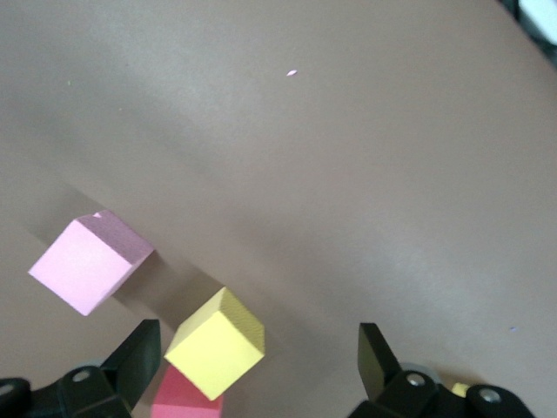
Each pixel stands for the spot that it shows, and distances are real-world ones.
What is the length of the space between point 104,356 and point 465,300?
0.39 metres

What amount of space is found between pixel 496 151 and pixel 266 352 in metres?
0.32

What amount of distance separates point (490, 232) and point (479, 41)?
190 millimetres

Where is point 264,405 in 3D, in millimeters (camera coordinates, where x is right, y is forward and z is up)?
(-19, 369, -212)

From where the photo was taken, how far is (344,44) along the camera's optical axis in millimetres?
316

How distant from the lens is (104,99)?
0.31 m

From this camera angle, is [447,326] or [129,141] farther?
[447,326]

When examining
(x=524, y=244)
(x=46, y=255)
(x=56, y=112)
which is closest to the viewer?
(x=46, y=255)

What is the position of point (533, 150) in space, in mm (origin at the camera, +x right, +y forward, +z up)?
(256, 339, 63)

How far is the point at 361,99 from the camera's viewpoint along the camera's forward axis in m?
0.32

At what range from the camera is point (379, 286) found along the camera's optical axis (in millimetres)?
354

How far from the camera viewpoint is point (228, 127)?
1.060 ft

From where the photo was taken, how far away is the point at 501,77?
1.074ft

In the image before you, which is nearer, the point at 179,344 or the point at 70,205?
the point at 179,344

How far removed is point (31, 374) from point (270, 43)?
41.4cm

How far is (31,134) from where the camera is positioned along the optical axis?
316mm

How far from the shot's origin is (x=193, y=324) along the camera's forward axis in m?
0.31

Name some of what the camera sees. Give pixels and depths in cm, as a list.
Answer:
- red block (184, 399): 31.0 cm
- pink block (89, 262): 27.8 cm
- yellow block (215, 343): 29.3 cm
